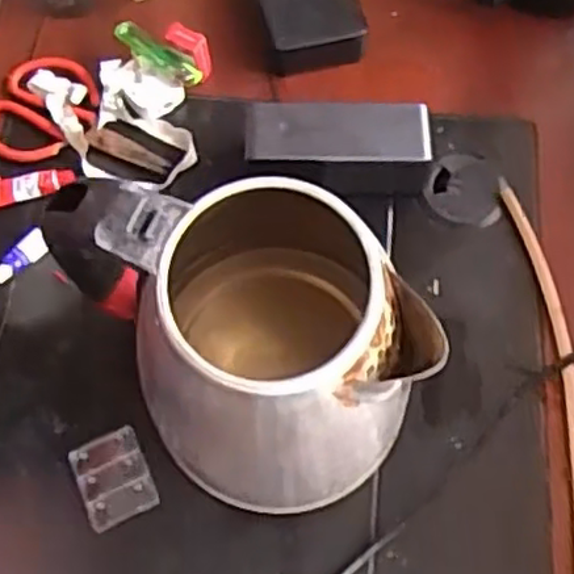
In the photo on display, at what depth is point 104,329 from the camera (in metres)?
0.567

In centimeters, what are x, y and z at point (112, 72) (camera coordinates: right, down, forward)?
(-13.5, -16.5, 60.5)

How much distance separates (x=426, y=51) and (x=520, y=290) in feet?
0.673

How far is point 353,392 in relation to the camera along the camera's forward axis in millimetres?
368

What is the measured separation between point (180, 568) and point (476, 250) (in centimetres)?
28.1

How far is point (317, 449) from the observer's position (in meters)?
0.391

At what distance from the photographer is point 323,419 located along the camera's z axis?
372 mm

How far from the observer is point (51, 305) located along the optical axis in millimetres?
578

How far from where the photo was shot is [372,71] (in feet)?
2.053

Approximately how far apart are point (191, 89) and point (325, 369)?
1.139ft

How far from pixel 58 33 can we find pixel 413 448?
0.422 m

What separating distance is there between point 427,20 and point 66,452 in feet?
1.395

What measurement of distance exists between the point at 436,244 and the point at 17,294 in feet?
0.980

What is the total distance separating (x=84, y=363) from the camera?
1.846 ft

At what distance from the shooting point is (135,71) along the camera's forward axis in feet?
1.979

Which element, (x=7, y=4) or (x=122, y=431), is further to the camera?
(x=7, y=4)

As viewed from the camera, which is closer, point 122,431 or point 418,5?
point 122,431

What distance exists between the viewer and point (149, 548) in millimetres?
527

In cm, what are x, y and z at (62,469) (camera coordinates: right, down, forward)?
(-14.4, 11.3, 53.9)

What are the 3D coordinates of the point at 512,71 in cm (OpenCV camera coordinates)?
(18.2, -17.5, 64.6)
